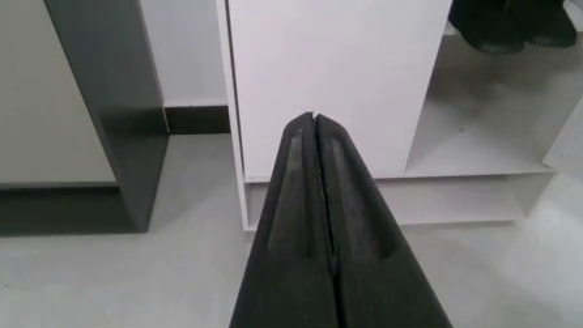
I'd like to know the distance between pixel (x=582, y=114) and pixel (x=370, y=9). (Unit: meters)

0.342 meters

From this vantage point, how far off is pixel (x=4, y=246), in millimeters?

722 millimeters from the camera.

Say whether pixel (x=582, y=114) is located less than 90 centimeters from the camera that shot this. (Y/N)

Y.

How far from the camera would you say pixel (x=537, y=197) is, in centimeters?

Somewhere near 70.8 centimeters.

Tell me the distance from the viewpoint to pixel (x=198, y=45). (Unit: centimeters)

I'd estimate 76.8 centimeters.

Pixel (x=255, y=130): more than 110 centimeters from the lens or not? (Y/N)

N.

